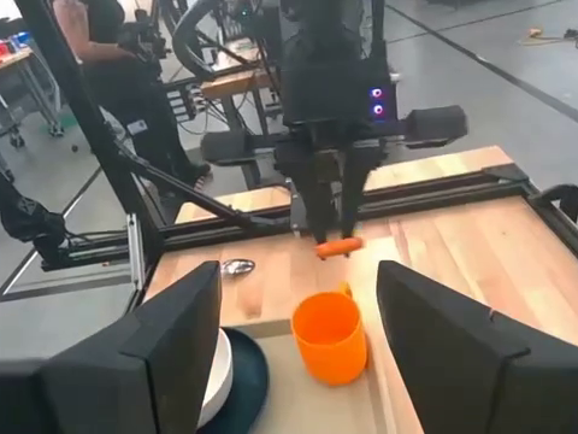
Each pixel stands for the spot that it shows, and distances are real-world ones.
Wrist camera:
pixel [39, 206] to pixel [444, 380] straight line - 92.1cm
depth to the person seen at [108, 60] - 180.2cm
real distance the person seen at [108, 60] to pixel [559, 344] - 210.0cm
